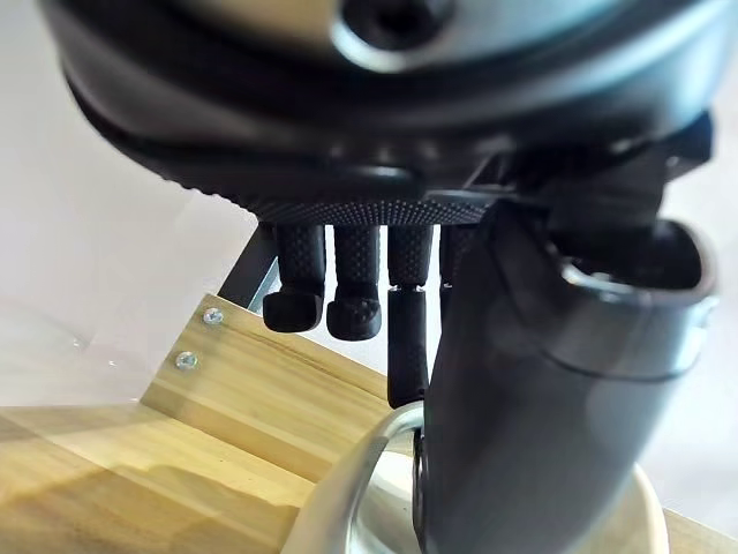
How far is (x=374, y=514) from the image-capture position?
109mm

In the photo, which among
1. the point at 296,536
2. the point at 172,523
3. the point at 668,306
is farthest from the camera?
the point at 172,523

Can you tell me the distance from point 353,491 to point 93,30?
10.2 cm

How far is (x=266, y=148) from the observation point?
5.4 centimetres

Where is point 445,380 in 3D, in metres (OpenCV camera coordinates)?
(0.011, 0.015, 0.061)

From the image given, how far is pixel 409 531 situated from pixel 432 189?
0.351 ft

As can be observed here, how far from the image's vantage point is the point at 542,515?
57 mm

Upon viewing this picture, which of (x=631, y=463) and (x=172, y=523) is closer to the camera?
(x=631, y=463)

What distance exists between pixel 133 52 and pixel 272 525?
0.523 feet

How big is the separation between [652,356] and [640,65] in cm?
3.6

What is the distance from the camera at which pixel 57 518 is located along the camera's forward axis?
10.2 cm

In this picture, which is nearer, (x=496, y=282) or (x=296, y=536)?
(x=496, y=282)

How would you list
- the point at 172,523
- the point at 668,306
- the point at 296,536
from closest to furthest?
the point at 668,306, the point at 296,536, the point at 172,523

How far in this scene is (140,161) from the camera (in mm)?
58

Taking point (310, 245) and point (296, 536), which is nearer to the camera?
point (296, 536)

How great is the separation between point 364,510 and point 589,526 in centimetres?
6.9

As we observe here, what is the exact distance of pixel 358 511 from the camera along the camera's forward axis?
9.7 cm

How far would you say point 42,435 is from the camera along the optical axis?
139 millimetres

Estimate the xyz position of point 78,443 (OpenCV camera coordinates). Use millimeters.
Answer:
(-127, 62, 142)

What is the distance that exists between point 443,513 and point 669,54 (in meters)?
0.08

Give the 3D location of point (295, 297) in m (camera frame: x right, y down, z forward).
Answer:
(-0.032, 0.001, 0.124)

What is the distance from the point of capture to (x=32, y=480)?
11.2 cm

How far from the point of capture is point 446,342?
0.200ft
